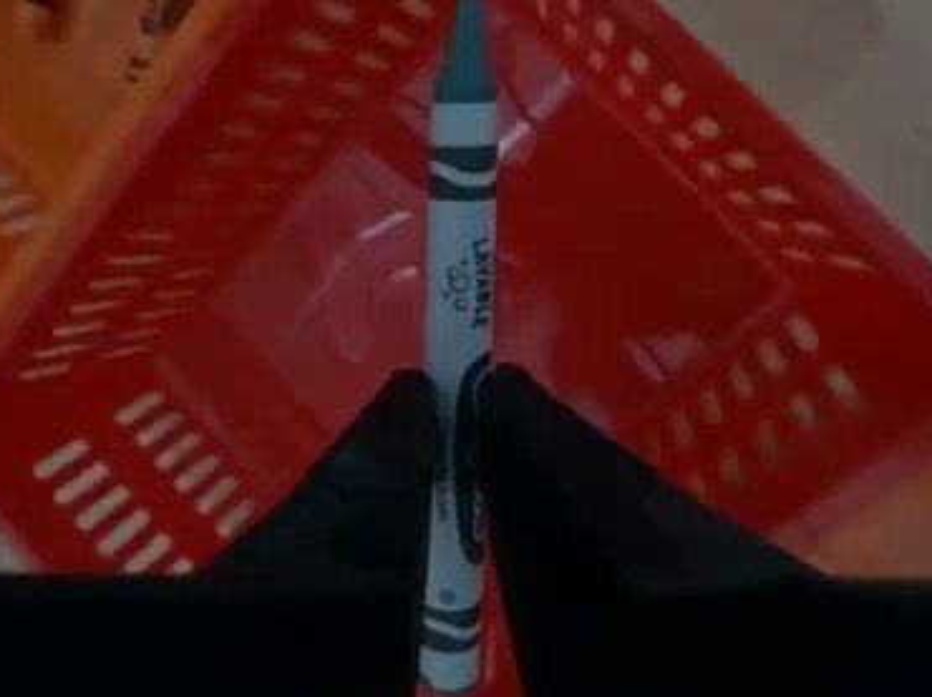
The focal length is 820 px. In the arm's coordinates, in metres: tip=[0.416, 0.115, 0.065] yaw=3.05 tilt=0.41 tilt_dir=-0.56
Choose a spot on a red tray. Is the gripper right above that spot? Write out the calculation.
Red tray: at (754, 278)
Going straight down, the gripper lands at: (551, 294)
Gap right in the image ≈ 0.039 m
Gap up in the image ≈ 0.007 m
Image right, in the arm's axes = (cos(yaw), sin(yaw)) = (cos(3.05), sin(3.05)) = (-0.996, 0.091)
Image up, in the arm's axes = (-sin(yaw), cos(yaw)) = (-0.091, -0.996)
Move = gap right × image right + gap up × image up = 0.039 × (-0.996, 0.091) + 0.007 × (-0.091, -0.996) = (-0.039, -0.003) m
Target = tip + move = (0.416, 0.115) + (-0.039, -0.003) = (0.377, 0.112) m
Length of the move = √((-0.039)² + (-0.003)²) = 0.039 m
Lined up (within 0.02 m)? 0.039 ≥ 0.02, so no
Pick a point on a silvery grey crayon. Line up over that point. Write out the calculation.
Silvery grey crayon: at (457, 230)
Going straight down, the gripper lands at: (551, 294)
Gap right in the image ≈ 0.002 m
Gap up in the image ≈ 0.023 m
Image right, in the arm's axes = (cos(yaw), sin(yaw)) = (cos(3.05), sin(3.05)) = (-0.996, 0.091)
Image up, in the arm's axes = (-sin(yaw), cos(yaw)) = (-0.091, -0.996)
Move = gap right × image right + gap up × image up = 0.002 × (-0.996, 0.091) + 0.023 × (-0.091, -0.996) = (-0.004, -0.023) m
Target = tip + move = (0.416, 0.115) + (-0.004, -0.023) = (0.412, 0.092) m
Length of the move = √((-0.004)² + (-0.023)²) = 0.023 m
Already lined up (within 0.02 m)? 0.023 ≥ 0.02, so no
